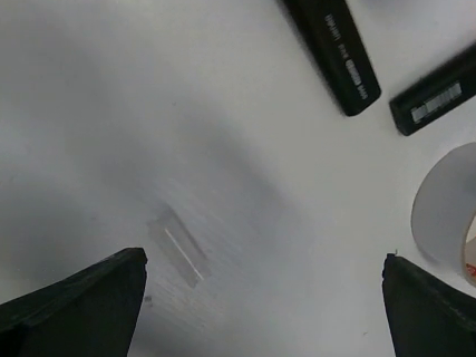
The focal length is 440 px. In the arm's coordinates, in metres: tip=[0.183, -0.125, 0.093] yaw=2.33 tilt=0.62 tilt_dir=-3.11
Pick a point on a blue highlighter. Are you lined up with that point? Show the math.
Blue highlighter: at (318, 13)
Spot straight below the gripper: (195, 180)
Error right in the picture ~ 0.056 m
Error up in the picture ~ 0.076 m
Picture right, in the arm's axes = (cos(yaw), sin(yaw)) = (cos(2.33), sin(2.33)) = (-0.688, 0.725)
Picture up, in the arm's axes = (-sin(yaw), cos(yaw)) = (-0.725, -0.688)
Move = error right * picture right + error up * picture up = 0.056 * (-0.688, 0.725) + 0.076 * (-0.725, -0.688) = (-0.094, -0.012) m
Goal = tip + move = (0.183, -0.125) + (-0.094, -0.012) = (0.089, -0.137) m
Distance to move = sqrt((-0.094)**2 + (-0.012)**2) = 0.095 m
Lined up (within 0.02 m)? 0.095 >= 0.02, so no
